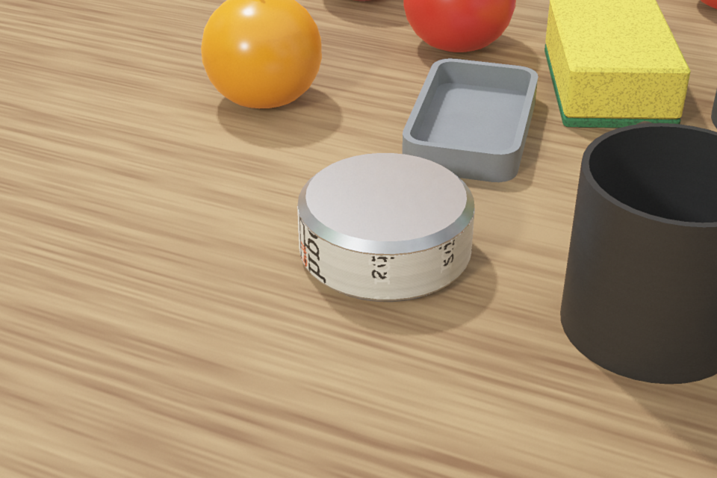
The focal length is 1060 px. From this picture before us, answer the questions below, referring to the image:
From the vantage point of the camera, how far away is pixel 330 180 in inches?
20.32

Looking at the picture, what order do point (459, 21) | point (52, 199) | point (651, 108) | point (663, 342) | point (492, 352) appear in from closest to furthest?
1. point (663, 342)
2. point (492, 352)
3. point (52, 199)
4. point (651, 108)
5. point (459, 21)

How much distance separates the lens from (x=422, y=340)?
1.552ft

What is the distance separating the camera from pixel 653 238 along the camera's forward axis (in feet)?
1.347

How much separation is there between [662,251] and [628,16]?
0.969 ft

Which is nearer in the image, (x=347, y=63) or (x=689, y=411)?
(x=689, y=411)

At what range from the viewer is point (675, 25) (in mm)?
745

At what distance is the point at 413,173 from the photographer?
20.51 inches

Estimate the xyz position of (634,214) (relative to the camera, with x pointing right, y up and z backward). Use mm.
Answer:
(107, 9, -410)

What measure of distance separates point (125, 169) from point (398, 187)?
0.557ft

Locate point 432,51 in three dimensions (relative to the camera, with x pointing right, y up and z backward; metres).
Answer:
(0.050, 0.126, -0.712)

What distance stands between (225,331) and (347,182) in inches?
3.77

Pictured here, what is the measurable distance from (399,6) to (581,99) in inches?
8.13

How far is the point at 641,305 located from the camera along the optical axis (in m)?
0.430

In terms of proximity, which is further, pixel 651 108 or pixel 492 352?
pixel 651 108

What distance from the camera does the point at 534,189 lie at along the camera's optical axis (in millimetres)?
574

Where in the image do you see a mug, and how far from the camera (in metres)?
(644,260), 0.418 metres

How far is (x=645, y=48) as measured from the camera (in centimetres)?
62.6

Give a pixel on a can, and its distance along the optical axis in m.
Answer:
[385, 226], 0.484 m
